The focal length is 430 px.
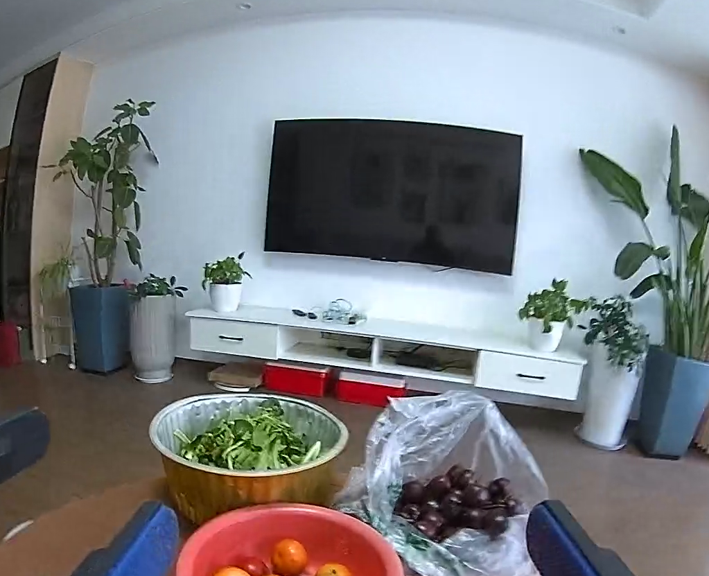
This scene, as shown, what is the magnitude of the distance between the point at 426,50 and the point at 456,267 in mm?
1309

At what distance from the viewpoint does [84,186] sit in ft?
8.51

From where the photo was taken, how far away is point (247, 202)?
2400 millimetres

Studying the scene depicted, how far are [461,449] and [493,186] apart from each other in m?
1.89

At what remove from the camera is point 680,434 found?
1608 mm

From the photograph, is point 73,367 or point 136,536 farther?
point 73,367

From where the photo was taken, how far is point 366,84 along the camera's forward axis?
2.26 metres

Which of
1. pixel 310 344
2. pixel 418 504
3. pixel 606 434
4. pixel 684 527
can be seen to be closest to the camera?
pixel 418 504

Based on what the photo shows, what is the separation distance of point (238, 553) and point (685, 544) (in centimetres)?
155.7

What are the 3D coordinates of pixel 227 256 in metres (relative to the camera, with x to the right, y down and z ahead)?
(-0.736, -0.201, 2.422)

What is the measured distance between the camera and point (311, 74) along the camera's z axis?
2.31 m

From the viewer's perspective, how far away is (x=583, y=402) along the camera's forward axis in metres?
2.02

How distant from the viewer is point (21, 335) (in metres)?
2.37

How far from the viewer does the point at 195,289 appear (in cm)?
246.2

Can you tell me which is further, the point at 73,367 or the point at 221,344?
the point at 73,367

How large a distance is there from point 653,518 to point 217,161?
9.316 ft

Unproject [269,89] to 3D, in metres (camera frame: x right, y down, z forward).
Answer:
(-0.495, -1.235, 2.360)

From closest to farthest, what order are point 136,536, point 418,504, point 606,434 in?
point 136,536
point 418,504
point 606,434

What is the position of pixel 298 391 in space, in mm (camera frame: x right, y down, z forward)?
(-296, 541, 2168)

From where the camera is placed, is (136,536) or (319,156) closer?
(136,536)

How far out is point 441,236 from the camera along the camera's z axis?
2175 millimetres

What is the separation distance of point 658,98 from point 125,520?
3.02 m

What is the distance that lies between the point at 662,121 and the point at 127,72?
3.52 meters
